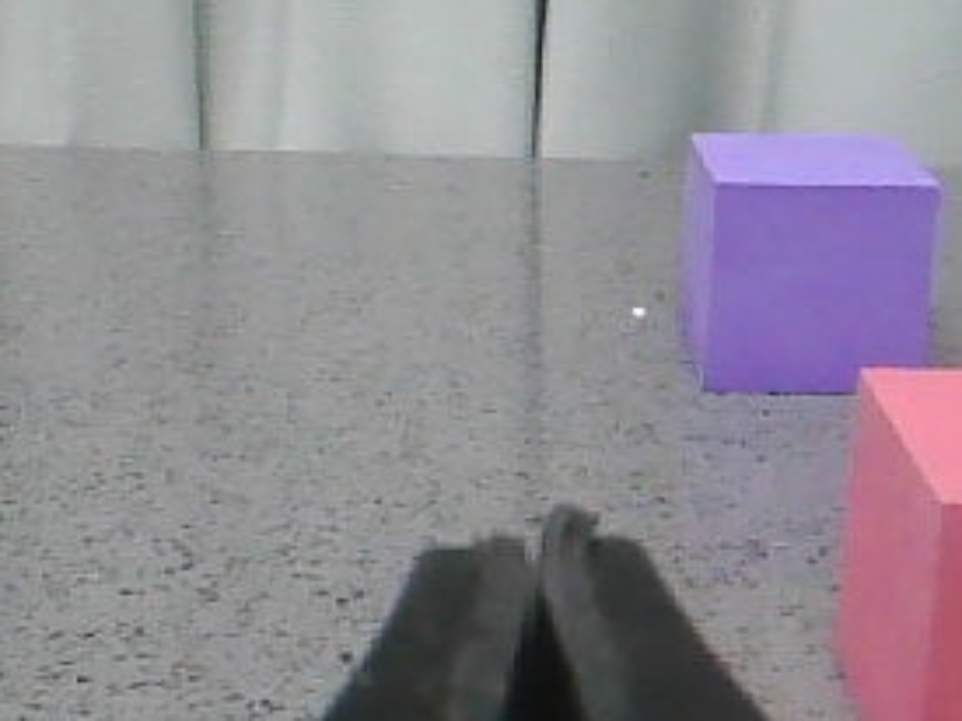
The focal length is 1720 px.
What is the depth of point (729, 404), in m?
0.469
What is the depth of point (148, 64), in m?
0.707
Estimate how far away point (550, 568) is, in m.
0.107
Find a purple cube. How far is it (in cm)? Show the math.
Location: (809, 246)
Edges: (811, 134), (811, 390)
Span in the image = 390 - 134 = 256 px
Actual span: about 7.3 cm
Depth = focal length * actual span / span in the image = 1720 * 7.3 / 256 = 49.0 cm
